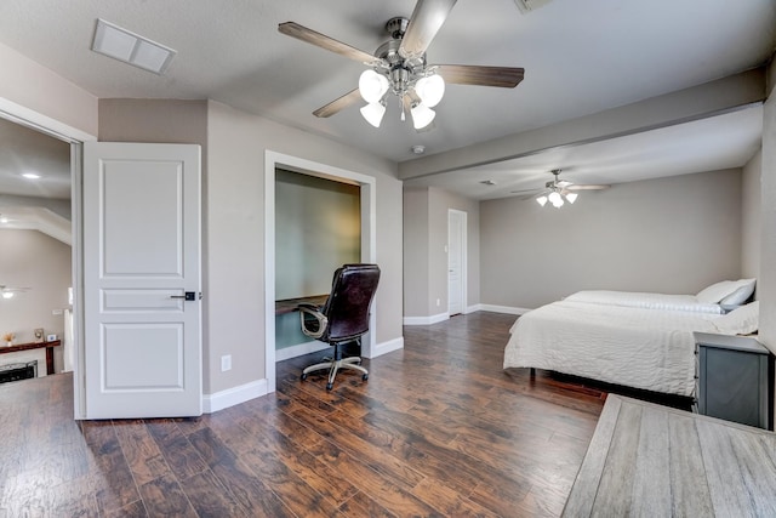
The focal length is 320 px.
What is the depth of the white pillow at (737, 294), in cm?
337.5
